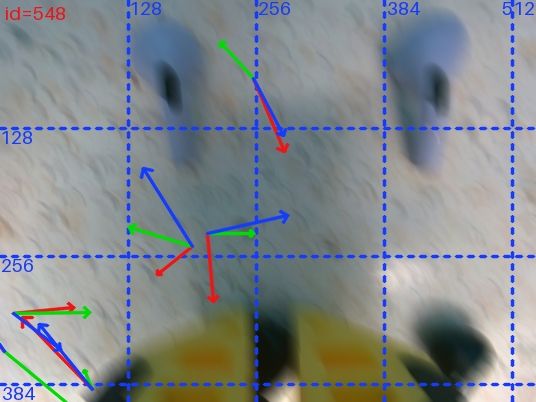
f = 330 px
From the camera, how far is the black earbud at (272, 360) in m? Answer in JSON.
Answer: {"estimate_m": 0.088}
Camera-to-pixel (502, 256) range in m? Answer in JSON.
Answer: {"estimate_m": 0.088}
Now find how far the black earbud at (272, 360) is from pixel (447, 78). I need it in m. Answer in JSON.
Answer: {"estimate_m": 0.080}
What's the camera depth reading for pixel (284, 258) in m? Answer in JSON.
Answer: {"estimate_m": 0.091}
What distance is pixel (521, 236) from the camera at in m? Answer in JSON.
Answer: {"estimate_m": 0.086}
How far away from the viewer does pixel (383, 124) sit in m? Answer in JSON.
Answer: {"estimate_m": 0.082}
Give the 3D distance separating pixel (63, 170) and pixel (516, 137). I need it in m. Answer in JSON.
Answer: {"estimate_m": 0.118}
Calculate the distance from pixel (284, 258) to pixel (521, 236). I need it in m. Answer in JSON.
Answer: {"estimate_m": 0.063}
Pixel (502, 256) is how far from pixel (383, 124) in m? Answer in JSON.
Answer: {"estimate_m": 0.049}
